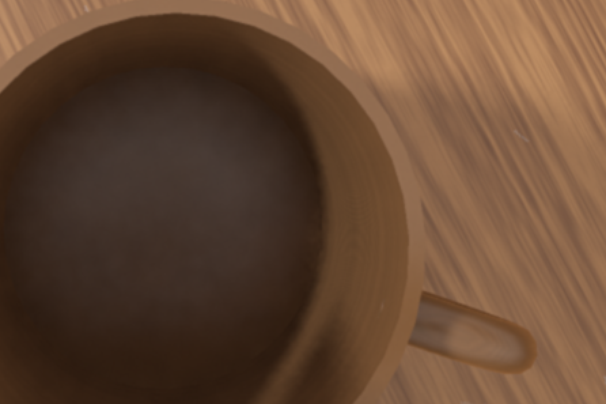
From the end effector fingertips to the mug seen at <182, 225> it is 4.1 in.
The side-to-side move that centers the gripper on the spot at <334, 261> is 0.8 in to the right.
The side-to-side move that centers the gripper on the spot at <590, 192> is 3.7 in to the right.
